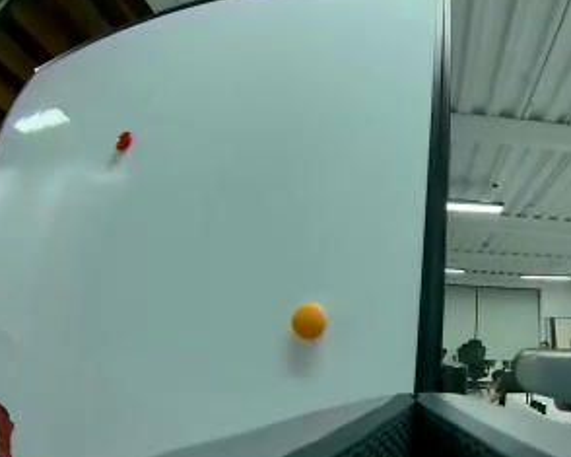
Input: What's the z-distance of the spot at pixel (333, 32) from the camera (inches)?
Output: 13.8
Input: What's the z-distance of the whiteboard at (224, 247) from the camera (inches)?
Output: 11.2
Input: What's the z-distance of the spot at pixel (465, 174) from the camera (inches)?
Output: 97.9
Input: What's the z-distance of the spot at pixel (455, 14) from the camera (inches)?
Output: 48.8
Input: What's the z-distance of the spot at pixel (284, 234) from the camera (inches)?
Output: 10.5
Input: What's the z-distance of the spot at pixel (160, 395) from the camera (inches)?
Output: 10.3
